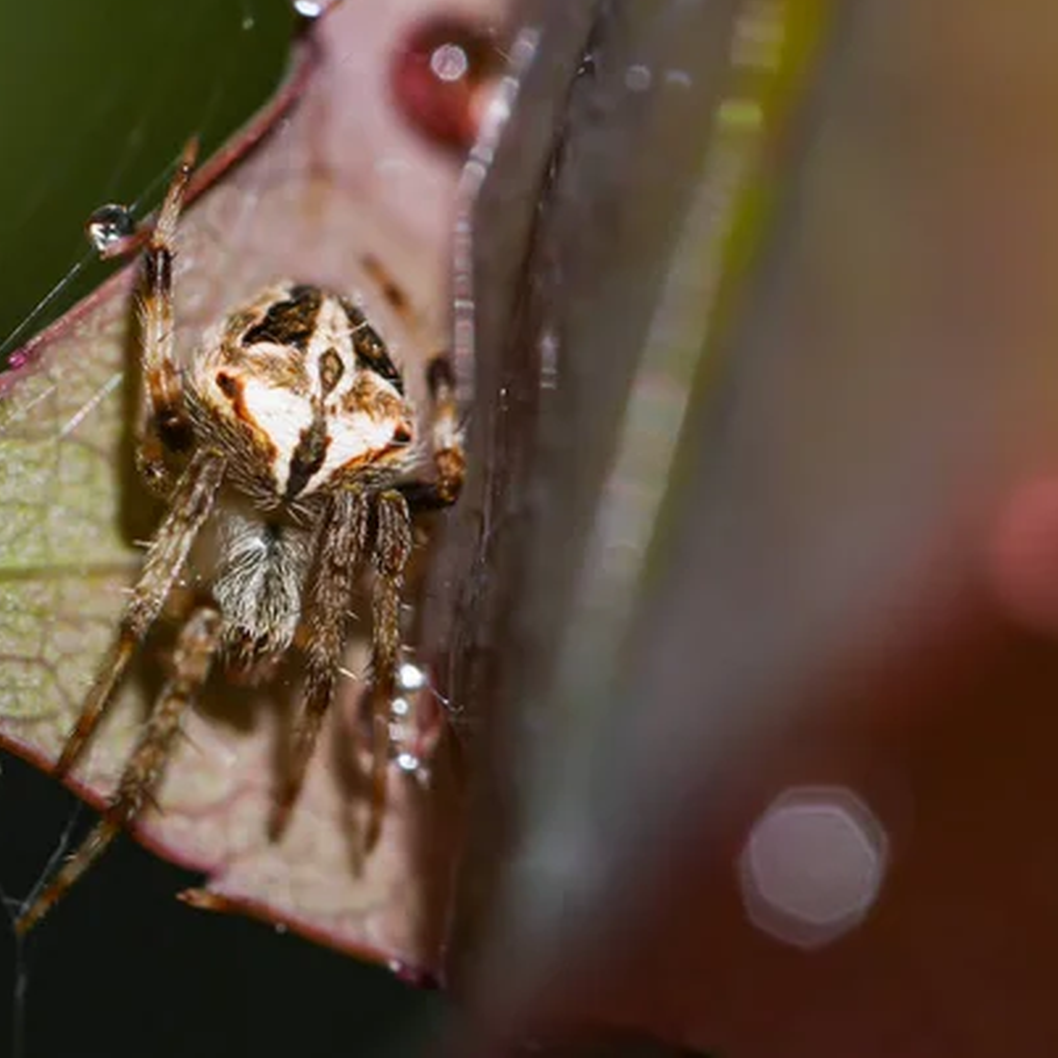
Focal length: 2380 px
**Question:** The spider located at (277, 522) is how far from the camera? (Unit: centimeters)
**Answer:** The spider located at (277, 522) sits about 6.0 centimeters away.

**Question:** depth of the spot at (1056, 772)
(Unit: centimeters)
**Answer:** The camera is 4.6 centimeters from the spot at (1056, 772).

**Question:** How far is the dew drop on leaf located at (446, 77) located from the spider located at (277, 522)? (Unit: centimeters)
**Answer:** About 1.4 centimeters.

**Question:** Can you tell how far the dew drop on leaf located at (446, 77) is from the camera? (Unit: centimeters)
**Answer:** Around 5.1 centimeters.

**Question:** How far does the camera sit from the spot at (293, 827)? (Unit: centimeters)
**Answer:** Looks like 4.9 centimeters.

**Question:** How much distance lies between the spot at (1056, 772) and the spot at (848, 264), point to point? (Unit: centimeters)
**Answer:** Roughly 1.1 centimeters.

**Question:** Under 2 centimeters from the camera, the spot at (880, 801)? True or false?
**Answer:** False.

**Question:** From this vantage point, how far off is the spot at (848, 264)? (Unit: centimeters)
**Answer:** 5.0 centimeters or so.

